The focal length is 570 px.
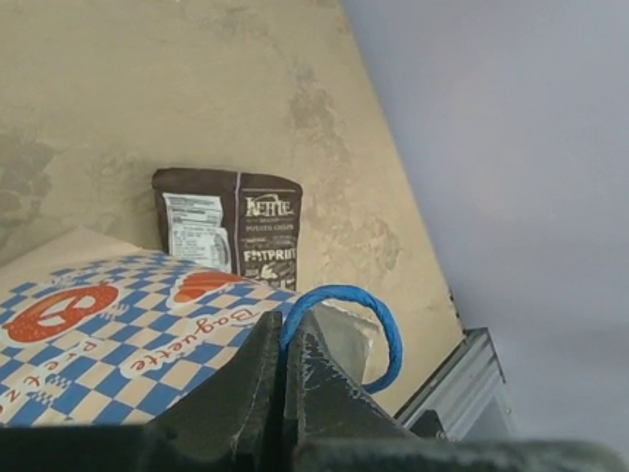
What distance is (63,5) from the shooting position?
0.52m

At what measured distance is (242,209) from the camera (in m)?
0.58

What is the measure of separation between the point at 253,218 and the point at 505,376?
561mm

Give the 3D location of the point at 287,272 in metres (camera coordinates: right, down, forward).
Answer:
(-0.029, 0.039, 0.608)

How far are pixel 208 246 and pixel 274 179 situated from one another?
0.11 m

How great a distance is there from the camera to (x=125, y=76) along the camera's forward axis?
1.798 ft

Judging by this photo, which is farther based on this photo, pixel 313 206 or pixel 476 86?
pixel 476 86

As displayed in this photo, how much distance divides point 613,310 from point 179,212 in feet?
1.96

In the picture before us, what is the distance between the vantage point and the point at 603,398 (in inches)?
32.48

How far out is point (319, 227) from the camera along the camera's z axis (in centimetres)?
70.2

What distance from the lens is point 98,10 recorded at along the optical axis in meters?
0.54

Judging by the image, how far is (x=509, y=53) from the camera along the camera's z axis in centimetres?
73.9

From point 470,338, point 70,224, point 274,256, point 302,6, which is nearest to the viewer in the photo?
point 70,224

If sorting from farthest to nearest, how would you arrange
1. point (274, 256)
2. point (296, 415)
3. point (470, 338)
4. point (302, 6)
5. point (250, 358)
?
point (470, 338) → point (302, 6) → point (274, 256) → point (250, 358) → point (296, 415)

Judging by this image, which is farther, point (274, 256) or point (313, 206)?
point (313, 206)

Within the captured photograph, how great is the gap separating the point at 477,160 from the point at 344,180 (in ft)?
0.69

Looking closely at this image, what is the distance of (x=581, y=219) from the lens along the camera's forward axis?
75.3 cm

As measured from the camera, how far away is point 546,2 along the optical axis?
691 millimetres

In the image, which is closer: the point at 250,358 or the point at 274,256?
the point at 250,358

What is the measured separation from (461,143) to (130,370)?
70.3 centimetres

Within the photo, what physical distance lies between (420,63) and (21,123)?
553 mm

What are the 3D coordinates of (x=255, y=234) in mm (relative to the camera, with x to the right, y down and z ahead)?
(-61, -2, 589)

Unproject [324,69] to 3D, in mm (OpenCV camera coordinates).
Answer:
(13, -224, 759)
